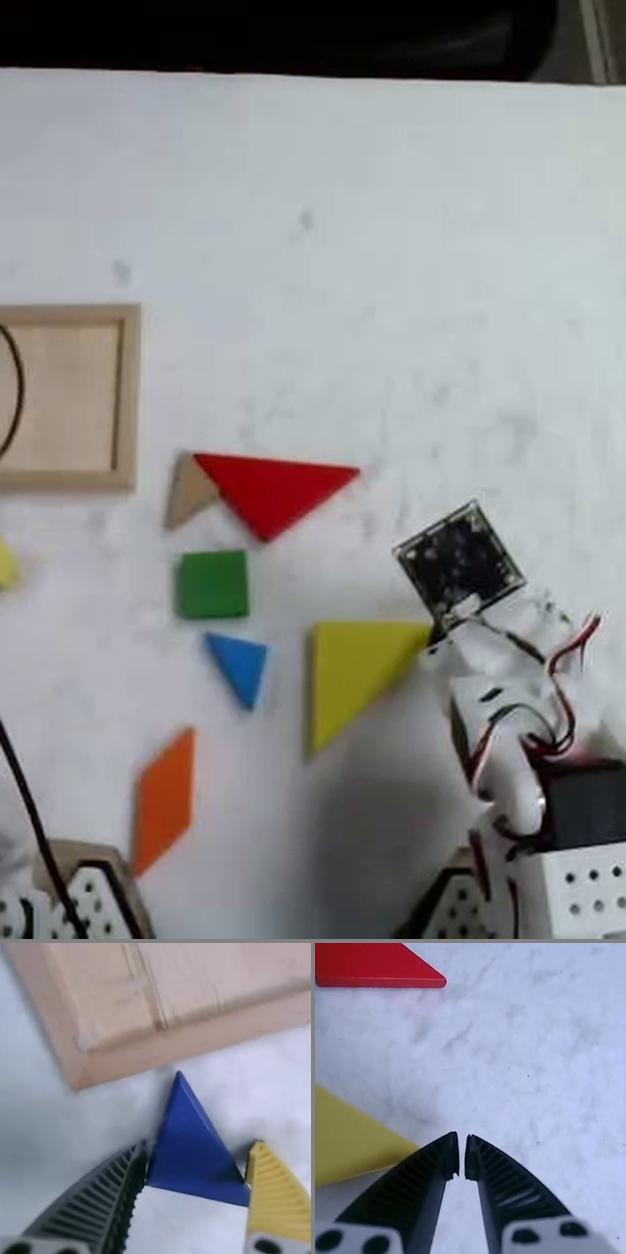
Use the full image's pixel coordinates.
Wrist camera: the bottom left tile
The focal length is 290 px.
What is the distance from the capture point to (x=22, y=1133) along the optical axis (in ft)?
0.389

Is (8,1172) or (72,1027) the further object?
(8,1172)

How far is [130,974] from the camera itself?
9.6cm

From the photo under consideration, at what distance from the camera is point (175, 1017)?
9.9 centimetres

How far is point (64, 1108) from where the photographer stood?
0.113m

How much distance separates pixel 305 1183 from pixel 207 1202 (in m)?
0.042

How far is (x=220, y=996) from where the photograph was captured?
96 mm

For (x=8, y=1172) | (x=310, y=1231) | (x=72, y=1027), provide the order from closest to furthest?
(x=310, y=1231) → (x=72, y=1027) → (x=8, y=1172)

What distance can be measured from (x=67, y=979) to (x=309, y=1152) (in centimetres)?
11.1

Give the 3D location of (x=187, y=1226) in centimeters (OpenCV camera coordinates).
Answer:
(1.5, 6.0, 13.7)

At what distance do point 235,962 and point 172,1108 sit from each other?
2.11 inches

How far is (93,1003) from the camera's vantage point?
0.099m

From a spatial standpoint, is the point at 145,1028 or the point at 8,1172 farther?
the point at 8,1172

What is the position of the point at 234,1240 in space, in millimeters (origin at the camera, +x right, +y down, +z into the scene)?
(37, 67, 137)

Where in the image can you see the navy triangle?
[192,1144]

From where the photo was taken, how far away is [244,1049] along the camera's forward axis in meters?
0.102

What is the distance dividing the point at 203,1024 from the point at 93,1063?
0.041 meters

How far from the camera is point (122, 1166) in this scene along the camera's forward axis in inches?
4.33
